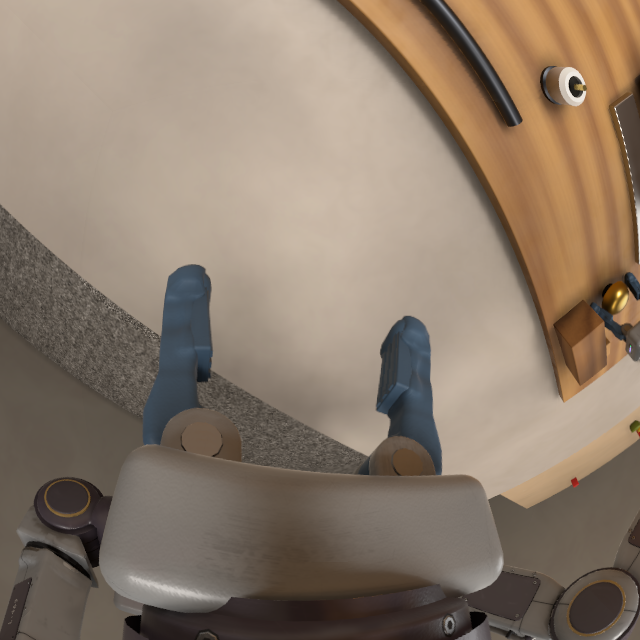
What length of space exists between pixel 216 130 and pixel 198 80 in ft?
0.163

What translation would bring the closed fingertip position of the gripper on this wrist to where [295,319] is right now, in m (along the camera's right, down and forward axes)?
(-0.021, 0.003, 0.224)

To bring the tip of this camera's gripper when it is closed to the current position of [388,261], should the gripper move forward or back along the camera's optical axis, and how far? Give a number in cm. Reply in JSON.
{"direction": "forward", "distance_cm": 18.2}

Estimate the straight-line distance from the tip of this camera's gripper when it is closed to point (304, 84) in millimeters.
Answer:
201

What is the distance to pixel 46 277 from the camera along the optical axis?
42.07 inches

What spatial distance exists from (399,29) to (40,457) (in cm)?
205.3

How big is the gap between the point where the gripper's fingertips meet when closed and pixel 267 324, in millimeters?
233

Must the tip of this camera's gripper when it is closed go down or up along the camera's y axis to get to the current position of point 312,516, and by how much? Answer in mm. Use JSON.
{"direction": "down", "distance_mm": 34}

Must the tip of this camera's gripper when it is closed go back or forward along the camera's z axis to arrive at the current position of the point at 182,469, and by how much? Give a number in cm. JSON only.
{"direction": "back", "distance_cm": 8.3}

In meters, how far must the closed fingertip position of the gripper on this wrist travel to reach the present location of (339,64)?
0.213

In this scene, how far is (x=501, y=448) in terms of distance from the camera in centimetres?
62.0

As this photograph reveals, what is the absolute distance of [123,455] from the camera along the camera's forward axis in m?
1.503

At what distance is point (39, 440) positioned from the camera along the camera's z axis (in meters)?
1.104

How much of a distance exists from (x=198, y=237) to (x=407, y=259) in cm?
21.1

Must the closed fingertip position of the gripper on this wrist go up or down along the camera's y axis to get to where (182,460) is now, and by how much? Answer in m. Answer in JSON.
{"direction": "down", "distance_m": 0.025}

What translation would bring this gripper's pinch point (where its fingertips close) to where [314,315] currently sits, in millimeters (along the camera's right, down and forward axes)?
(1, -2, 221)

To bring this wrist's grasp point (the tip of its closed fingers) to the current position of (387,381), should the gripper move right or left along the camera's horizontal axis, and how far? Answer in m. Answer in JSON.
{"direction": "right", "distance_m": 0.030}

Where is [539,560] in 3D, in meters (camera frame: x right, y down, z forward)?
(1.489, 1.631, 1.248)

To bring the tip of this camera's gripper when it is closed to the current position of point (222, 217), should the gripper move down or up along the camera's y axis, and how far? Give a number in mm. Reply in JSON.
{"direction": "up", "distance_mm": 93}

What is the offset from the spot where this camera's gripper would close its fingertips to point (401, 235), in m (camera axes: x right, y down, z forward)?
(0.087, -0.079, 0.164)
